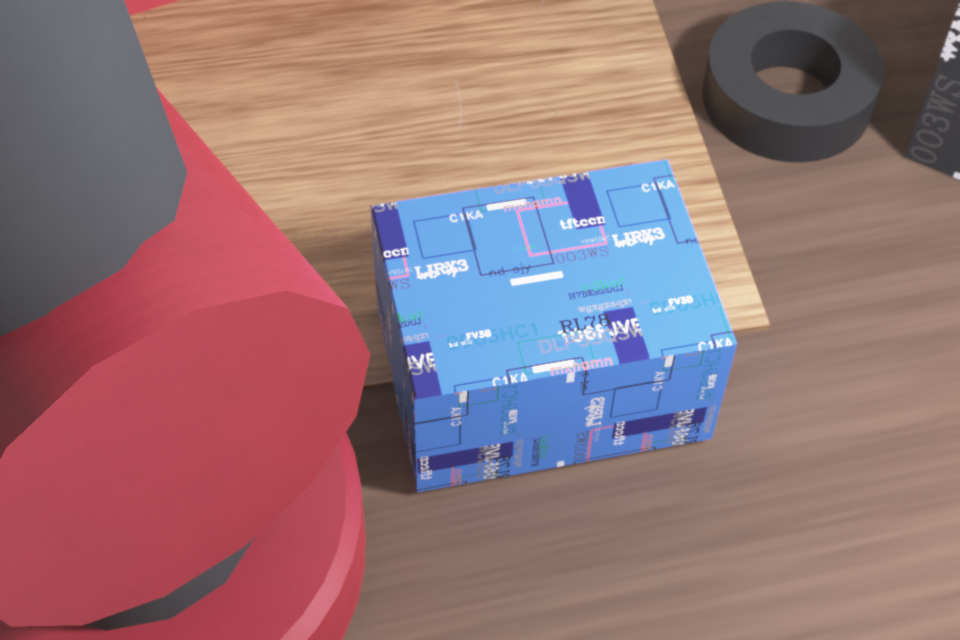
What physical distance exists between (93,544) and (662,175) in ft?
0.721

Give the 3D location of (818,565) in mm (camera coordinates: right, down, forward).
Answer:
(100, 72, 461)

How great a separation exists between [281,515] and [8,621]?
0.109 meters

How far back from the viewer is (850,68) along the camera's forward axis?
0.553 meters

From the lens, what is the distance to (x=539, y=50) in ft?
1.898

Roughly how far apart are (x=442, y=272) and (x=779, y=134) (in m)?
0.154

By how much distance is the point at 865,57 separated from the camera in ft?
1.824

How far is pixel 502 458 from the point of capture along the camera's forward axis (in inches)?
18.26

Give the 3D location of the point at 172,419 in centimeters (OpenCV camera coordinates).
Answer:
(-6.2, 2.0, 31.4)

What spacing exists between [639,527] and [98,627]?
160mm

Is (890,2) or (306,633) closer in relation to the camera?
(306,633)

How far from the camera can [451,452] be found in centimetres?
45.5

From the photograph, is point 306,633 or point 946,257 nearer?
point 306,633

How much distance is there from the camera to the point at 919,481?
47.8 centimetres

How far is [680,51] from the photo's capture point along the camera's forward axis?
0.583m

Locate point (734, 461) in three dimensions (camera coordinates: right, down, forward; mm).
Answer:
(78, 43, 481)

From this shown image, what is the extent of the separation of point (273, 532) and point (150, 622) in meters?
0.040

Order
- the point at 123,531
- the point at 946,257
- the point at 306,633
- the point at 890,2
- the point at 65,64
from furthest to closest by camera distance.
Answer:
the point at 890,2
the point at 946,257
the point at 306,633
the point at 123,531
the point at 65,64

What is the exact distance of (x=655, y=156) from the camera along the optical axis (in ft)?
1.802

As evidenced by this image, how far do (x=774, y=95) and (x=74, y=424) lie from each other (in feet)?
1.058

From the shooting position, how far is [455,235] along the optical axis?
46.0 cm

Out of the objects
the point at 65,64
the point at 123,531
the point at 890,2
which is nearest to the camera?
the point at 65,64
